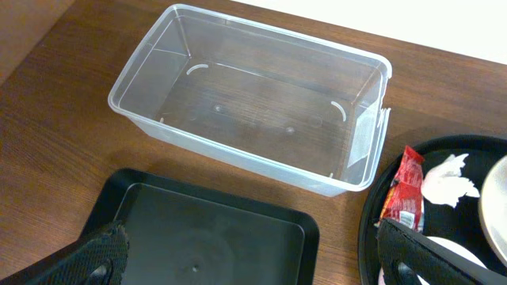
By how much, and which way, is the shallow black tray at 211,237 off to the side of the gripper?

0.054 m to the left

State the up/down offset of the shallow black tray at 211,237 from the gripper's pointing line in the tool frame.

0.182 m down

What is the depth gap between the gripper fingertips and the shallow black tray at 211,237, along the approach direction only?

0.172 m

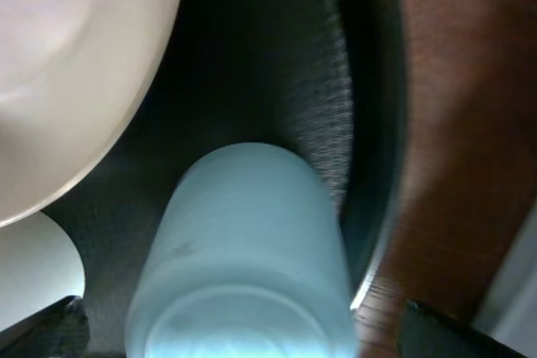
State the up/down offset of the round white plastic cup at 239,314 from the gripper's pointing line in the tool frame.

0.016 m up

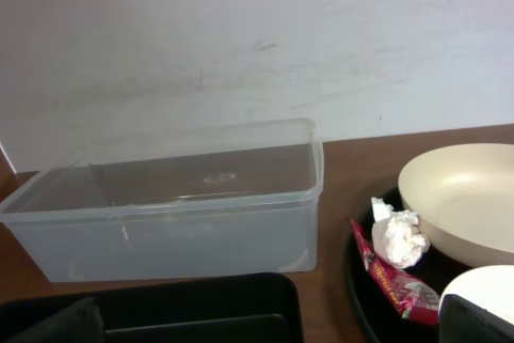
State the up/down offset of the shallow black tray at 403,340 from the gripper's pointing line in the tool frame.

0.141 m down

